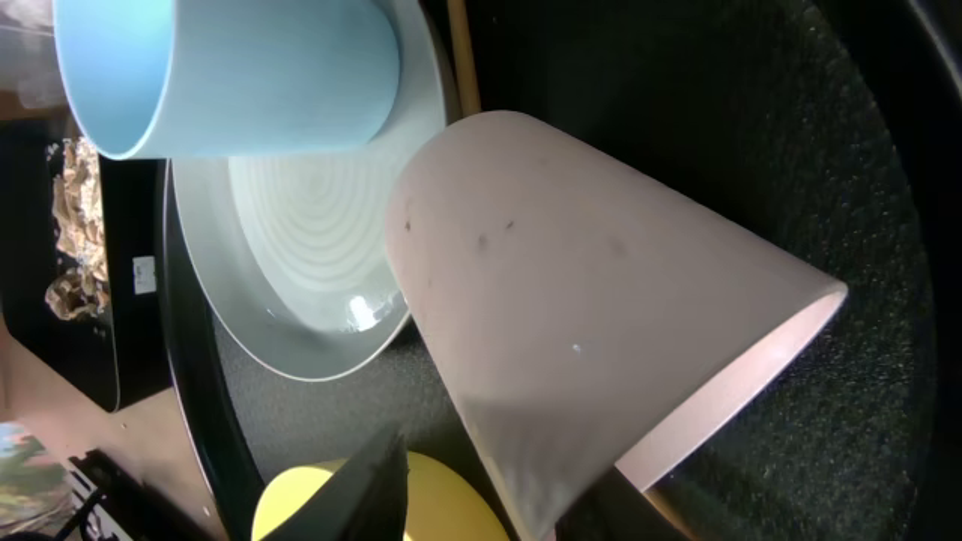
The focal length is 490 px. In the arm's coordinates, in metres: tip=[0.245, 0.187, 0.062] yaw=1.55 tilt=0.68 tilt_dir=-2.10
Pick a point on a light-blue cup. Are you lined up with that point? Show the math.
Light-blue cup: at (205, 77)
Going straight down, the gripper lands at: (610, 359)
Gap right in the picture ≈ -0.073 m
Gap up in the picture ≈ 0.078 m
Picture right, in the arm's axes = (cos(yaw), sin(yaw)) = (cos(1.55), sin(1.55)) = (0.021, 1.000)
Picture up, in the arm's axes = (-sin(yaw), cos(yaw)) = (-1.000, 0.021)
Move = gap right · picture right + gap up · picture up = -0.073 · (0.021, 1.000) + 0.078 · (-1.000, 0.021) = (-0.080, -0.071) m
New position = tip + move = (0.245, 0.187) + (-0.080, -0.071) = (0.165, 0.116) m
Length of the move = √((-0.080)² + (-0.071)²) = 0.107 m
Lined up (within 0.02 m)? 0.107 ≥ 0.02, so no
